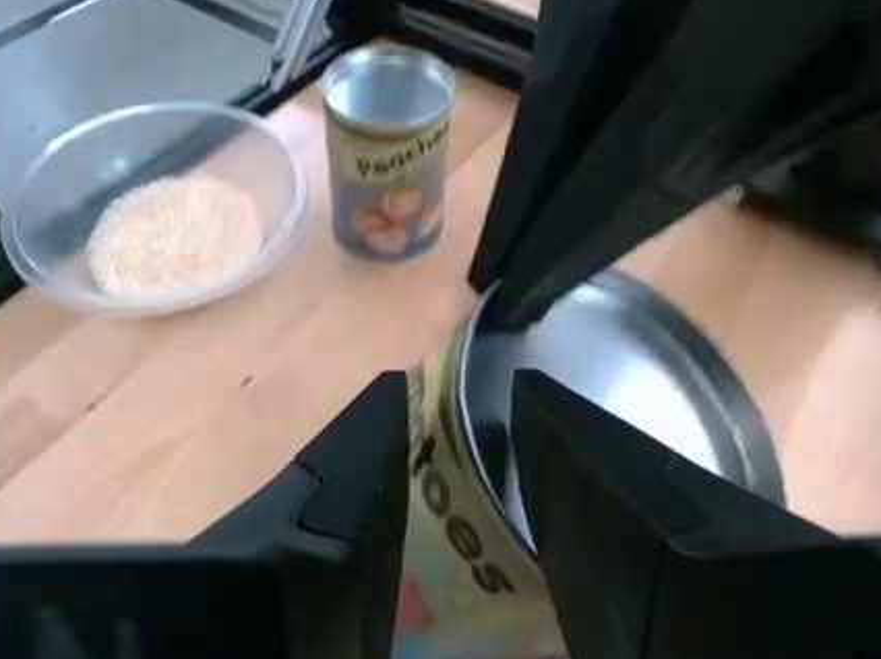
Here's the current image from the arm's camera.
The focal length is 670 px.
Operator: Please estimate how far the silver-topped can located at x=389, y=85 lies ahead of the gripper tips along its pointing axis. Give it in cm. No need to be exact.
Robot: 26 centimeters.
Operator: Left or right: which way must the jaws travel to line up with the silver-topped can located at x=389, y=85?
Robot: Left.
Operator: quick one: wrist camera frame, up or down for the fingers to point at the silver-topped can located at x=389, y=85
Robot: Up.
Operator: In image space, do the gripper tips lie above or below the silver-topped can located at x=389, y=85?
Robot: Below.
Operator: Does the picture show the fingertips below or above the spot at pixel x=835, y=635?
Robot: Above.
